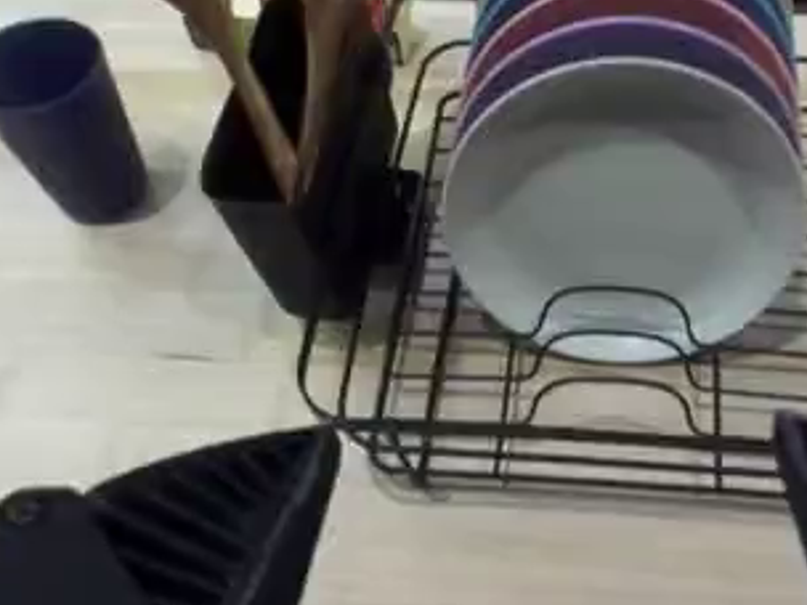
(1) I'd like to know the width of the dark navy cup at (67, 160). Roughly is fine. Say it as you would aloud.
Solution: Seven centimetres
